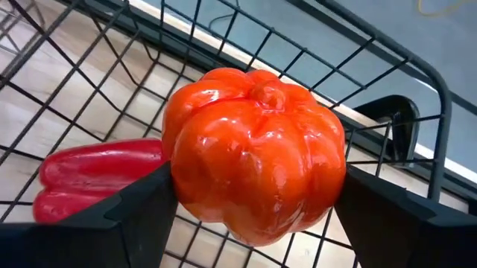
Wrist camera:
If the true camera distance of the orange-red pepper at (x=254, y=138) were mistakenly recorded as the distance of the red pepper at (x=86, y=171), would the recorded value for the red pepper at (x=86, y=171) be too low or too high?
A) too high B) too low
B
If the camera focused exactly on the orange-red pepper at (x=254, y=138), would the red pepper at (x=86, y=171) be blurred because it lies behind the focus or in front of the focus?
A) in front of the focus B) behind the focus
B
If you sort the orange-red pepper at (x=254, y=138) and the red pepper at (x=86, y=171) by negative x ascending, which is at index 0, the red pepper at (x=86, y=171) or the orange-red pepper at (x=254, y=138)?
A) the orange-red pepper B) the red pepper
A
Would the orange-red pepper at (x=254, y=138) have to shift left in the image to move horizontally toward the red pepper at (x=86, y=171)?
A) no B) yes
B
